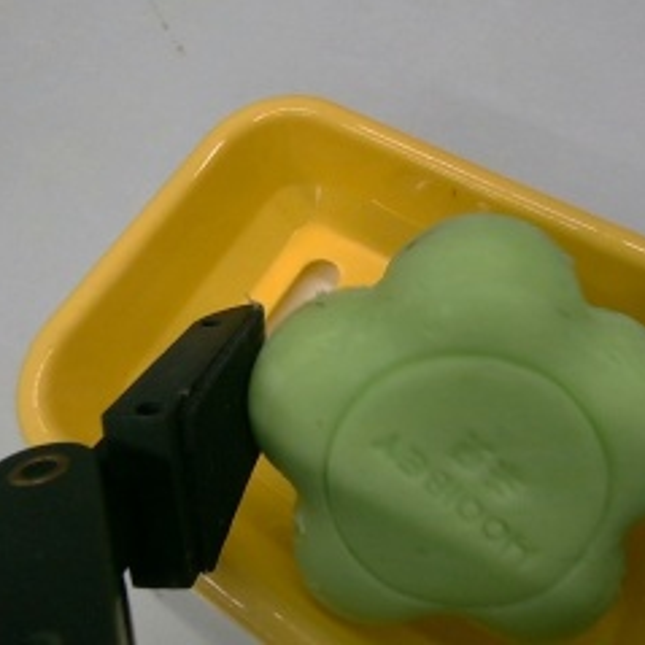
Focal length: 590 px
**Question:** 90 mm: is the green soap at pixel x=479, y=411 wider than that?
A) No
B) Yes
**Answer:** A

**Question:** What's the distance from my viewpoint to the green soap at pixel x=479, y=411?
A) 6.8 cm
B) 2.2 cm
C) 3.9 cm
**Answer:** A

